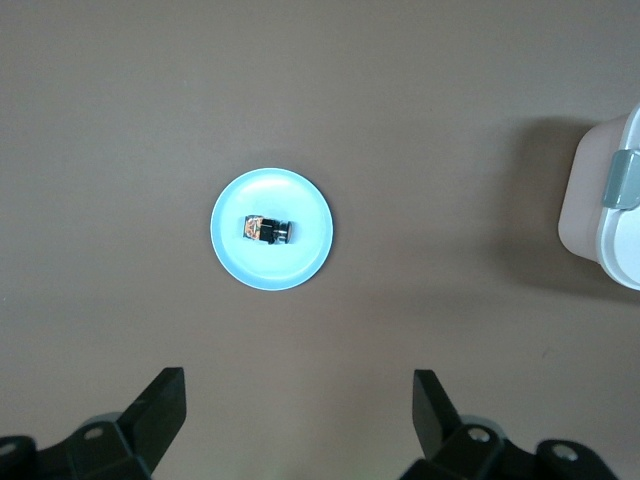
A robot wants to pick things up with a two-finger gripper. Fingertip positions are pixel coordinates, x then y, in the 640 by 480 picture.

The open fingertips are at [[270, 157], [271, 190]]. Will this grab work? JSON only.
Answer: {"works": true}

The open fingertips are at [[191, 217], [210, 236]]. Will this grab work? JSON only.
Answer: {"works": false, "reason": "finger_hits_object"}

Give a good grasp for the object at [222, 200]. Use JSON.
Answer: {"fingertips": [[311, 230], [340, 237]]}

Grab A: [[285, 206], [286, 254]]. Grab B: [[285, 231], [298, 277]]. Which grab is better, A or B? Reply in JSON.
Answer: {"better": "A", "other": "finger_hits_object"}

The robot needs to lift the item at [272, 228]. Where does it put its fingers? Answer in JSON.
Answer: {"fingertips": [[266, 247], [271, 211]]}

